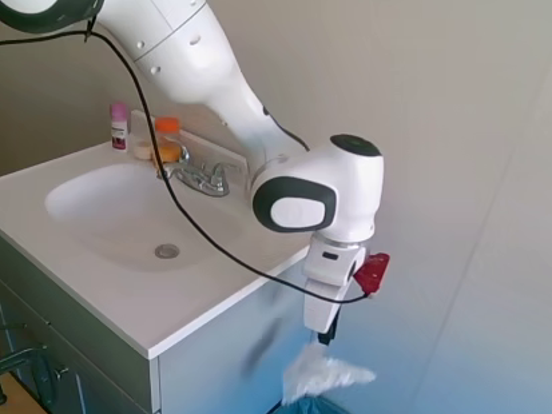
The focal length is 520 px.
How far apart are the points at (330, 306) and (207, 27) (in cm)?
38.5
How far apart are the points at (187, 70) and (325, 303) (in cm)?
35.2
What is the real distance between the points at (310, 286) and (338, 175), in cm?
15.6
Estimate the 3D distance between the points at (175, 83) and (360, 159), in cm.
24.8
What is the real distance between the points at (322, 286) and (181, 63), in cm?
34.2
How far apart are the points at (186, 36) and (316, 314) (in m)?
0.395
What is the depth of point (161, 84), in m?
0.596
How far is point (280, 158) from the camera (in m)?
0.706
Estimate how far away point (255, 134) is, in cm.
74.8
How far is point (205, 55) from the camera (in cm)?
56.9
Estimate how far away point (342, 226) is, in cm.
70.8
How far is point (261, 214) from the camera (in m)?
0.688
